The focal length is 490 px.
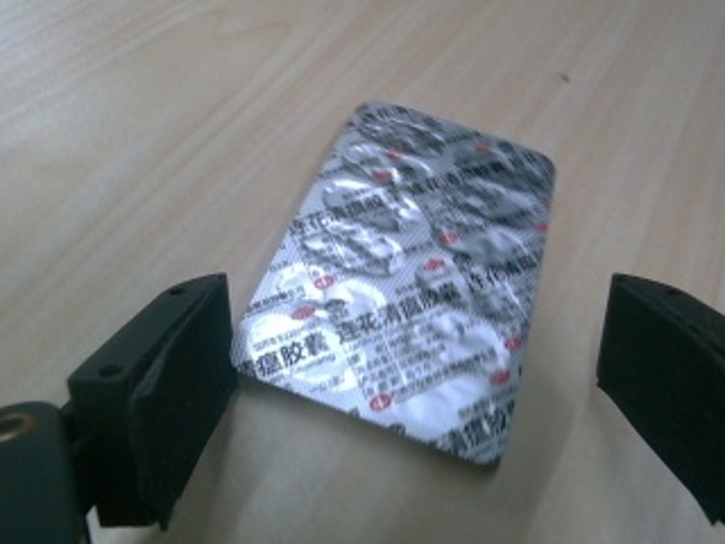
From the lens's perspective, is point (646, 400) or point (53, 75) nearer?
point (646, 400)

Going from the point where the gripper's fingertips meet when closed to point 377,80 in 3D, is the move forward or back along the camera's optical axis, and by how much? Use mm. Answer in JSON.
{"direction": "forward", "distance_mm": 42}

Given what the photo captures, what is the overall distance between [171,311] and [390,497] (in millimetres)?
55

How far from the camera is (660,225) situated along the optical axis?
0.452 feet

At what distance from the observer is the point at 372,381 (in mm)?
99

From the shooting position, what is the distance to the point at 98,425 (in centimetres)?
6.2

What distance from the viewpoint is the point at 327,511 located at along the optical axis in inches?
3.67

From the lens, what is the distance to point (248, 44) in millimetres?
157

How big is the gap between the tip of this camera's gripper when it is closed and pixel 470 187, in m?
0.035

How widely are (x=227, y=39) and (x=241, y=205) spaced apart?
0.066 metres

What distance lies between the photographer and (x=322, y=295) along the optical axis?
107 millimetres

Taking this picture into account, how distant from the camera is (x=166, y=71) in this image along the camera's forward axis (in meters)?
0.147

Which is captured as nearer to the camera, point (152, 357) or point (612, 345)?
point (152, 357)

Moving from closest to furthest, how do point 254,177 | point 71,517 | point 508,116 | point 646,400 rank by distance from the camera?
point 71,517, point 646,400, point 254,177, point 508,116

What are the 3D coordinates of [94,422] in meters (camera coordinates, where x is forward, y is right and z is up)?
(0.062, -0.034, -0.019)

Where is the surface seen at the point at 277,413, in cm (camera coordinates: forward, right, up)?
(10.1, -1.7, -2.9)

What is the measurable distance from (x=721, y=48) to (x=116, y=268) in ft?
0.737

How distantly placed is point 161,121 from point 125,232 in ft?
0.123

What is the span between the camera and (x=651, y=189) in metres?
0.144

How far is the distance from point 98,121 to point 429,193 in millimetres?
92

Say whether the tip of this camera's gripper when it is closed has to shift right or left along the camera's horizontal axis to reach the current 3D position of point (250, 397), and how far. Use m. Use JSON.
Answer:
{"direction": "left", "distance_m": 0.034}

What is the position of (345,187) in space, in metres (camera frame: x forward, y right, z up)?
(0.122, -0.004, 0.021)

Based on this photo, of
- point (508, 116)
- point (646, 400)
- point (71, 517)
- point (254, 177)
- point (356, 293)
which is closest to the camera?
point (71, 517)

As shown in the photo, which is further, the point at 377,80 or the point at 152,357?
the point at 377,80

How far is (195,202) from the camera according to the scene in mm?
125

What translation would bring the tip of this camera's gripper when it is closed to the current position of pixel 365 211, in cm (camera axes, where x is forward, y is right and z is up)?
(0.5, -1.0, 2.2)
